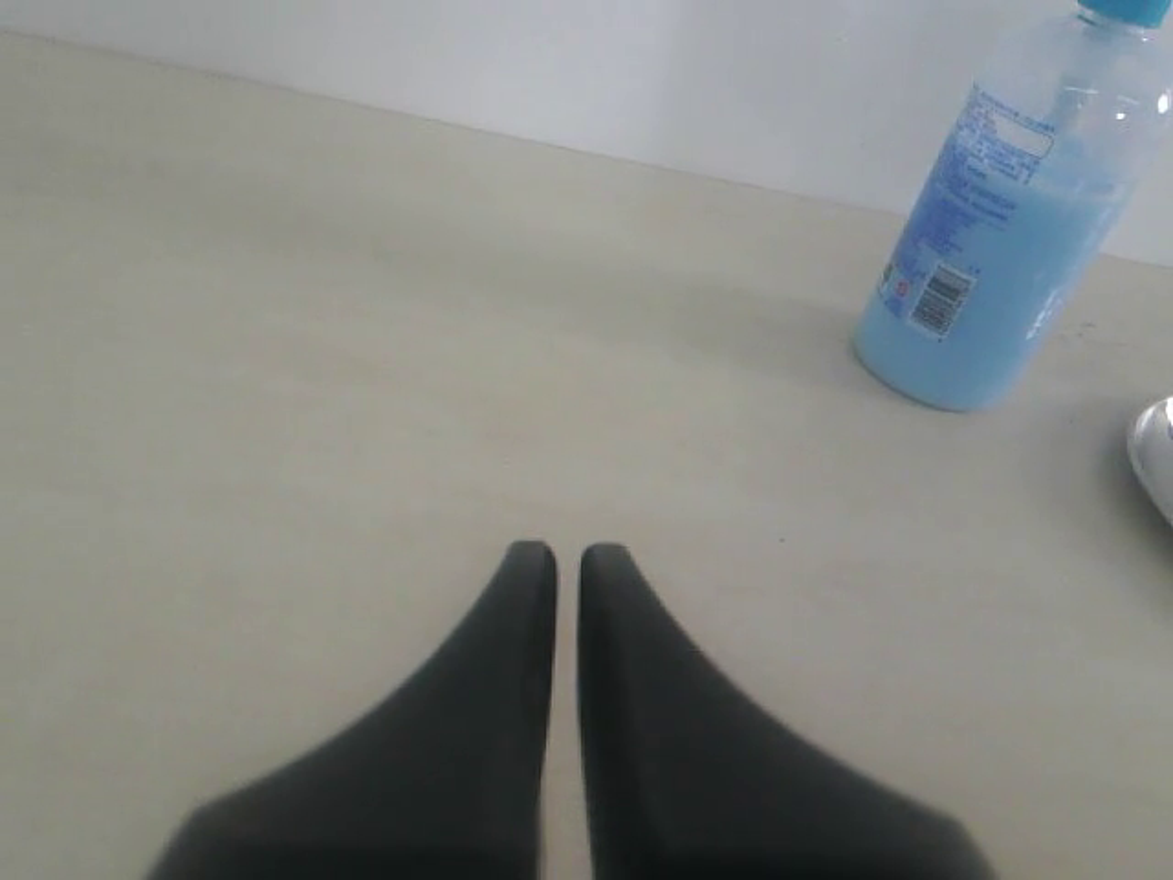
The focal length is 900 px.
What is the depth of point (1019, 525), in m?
0.423
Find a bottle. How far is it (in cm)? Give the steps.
Location: (1065, 120)
Edges: (944, 147), (1105, 234)
Span in pixels = sqrt((1105 - 944)^2 + (234 - 147)^2) = 183 px
True span: about 8.4 cm
Depth = focal length * true span / span in pixels = 900 * 8.4 / 183 = 41.3 cm
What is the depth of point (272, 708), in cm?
27.8
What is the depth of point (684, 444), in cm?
42.1
